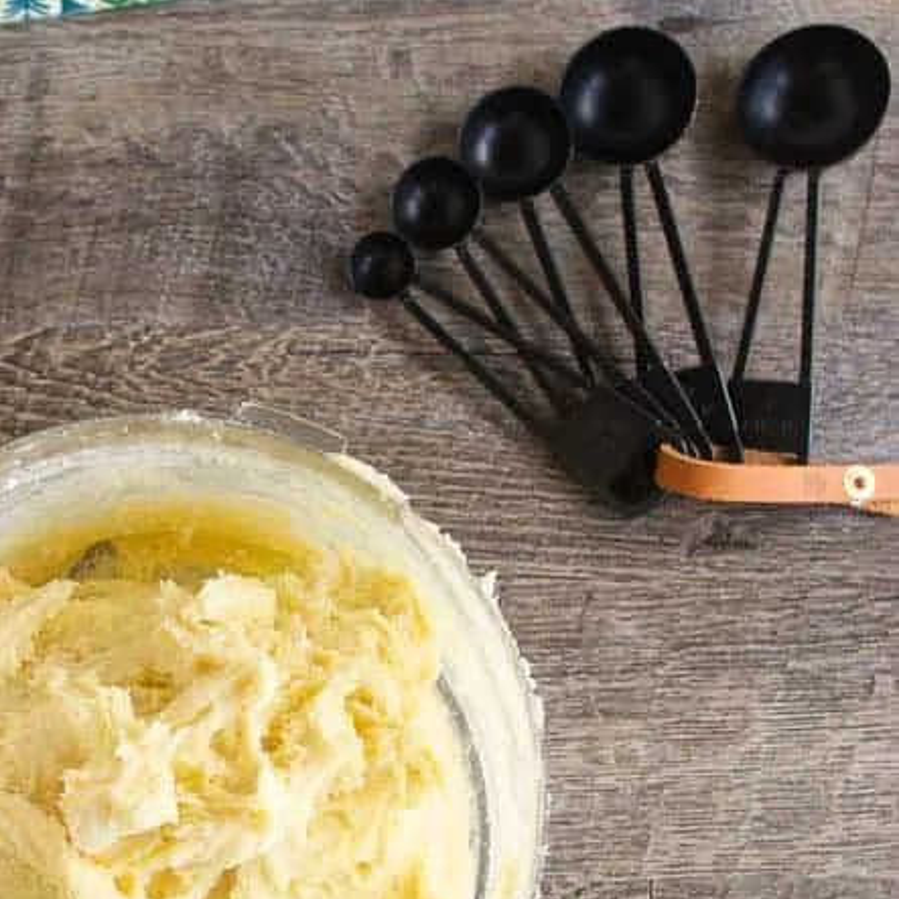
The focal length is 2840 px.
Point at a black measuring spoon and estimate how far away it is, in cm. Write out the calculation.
Pixel: (632, 134)
Opposite edges: (609, 33), (737, 459)
Apparent size = sqrt((737 - 609)^2 + (459 - 33)^2) = 445 px
Actual size: about 12.2 cm
Distance from the camera = focal length * actual size / apparent size = 2840 * 12.2 / 445 = 77.9 cm
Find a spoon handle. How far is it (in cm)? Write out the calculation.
Pixel: (695, 309)
Opposite edges: (650, 163), (739, 461)
Apparent size = sqrt((739 - 650)^2 + (461 - 163)^2) = 311 px
Actual size: about 8.4 cm
Distance from the camera = focal length * actual size / apparent size = 2840 * 8.4 / 311 = 76.7 cm
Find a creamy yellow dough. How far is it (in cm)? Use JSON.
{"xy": [169, 843], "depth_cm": 68.2}
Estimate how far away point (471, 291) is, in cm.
78.5
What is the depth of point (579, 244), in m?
0.784
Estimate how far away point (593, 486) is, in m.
0.773
